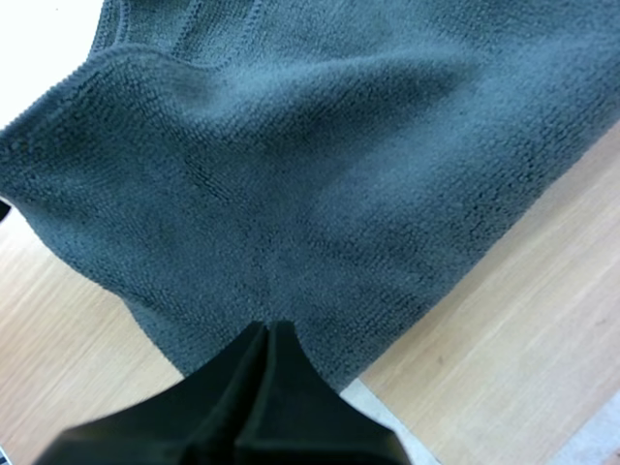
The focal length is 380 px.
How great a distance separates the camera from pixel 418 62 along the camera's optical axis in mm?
130

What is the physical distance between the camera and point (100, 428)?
0.048 m

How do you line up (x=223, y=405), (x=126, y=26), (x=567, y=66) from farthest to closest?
1. (x=126, y=26)
2. (x=567, y=66)
3. (x=223, y=405)

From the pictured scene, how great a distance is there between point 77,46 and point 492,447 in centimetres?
27.2

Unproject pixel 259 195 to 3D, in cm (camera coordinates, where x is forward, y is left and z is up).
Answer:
(14.0, 2.0, 1.5)

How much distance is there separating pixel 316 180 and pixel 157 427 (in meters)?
0.101

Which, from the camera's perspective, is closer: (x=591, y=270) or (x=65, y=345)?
(x=591, y=270)

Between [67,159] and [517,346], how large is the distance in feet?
0.579

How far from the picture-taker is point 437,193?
0.123 meters

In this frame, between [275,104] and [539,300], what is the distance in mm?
121

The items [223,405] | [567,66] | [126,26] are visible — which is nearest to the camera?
[223,405]

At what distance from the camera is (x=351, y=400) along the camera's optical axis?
6.00 inches

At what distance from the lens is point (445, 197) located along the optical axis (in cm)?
12.2

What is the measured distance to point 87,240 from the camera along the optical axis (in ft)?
0.441

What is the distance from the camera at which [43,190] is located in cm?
12.9

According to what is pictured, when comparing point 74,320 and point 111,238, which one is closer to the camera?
point 111,238

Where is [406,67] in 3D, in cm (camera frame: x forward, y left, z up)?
(12.9, -3.3, 5.9)

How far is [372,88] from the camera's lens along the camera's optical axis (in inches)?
5.09

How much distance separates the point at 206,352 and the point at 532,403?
123 millimetres

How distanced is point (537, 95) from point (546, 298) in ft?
0.244

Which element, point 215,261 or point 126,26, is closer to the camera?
point 215,261

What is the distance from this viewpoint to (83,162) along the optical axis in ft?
0.423

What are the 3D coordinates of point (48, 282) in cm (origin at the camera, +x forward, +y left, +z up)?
(18.8, 13.3, -2.3)
